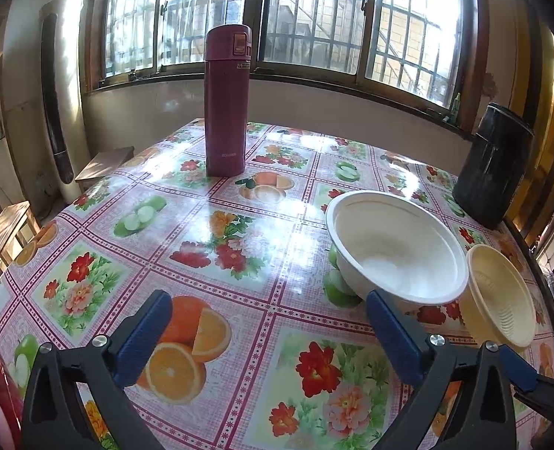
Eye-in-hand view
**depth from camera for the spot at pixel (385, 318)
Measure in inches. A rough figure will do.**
3 inches.

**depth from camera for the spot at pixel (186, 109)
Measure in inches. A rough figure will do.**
46 inches.

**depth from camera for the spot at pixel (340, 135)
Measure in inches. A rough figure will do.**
43 inches.

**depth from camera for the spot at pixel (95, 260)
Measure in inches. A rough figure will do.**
7 inches.

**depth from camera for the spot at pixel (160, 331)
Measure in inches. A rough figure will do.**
3 inches.

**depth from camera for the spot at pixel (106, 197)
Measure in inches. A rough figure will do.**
10 inches.

